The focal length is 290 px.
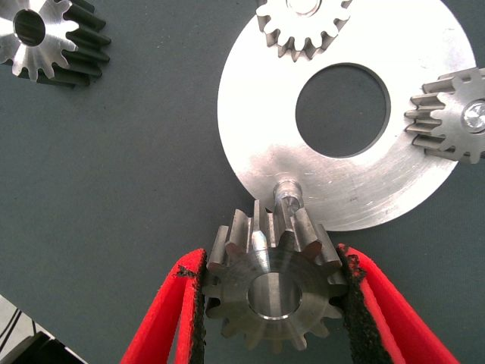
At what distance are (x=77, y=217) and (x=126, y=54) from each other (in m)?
0.112

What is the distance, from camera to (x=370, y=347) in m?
0.067

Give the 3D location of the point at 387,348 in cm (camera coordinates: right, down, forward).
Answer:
(3.0, 3.6, 6.1)

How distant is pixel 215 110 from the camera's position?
169 millimetres

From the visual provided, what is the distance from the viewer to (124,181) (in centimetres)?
18.6

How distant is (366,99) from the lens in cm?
16.0

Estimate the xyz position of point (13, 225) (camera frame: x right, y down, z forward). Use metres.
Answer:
(-0.167, 0.034, 0.205)

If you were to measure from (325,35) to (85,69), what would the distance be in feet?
0.422

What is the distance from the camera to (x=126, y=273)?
20.3 cm

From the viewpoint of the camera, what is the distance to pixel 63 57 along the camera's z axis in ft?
0.469

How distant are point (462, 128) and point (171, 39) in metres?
0.154

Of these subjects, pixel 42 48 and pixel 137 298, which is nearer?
pixel 42 48

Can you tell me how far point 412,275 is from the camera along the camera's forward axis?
188 millimetres

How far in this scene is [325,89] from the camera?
6.33 inches

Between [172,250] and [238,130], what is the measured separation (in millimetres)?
92

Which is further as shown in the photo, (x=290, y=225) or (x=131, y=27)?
(x=131, y=27)

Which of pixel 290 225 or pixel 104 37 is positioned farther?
pixel 104 37
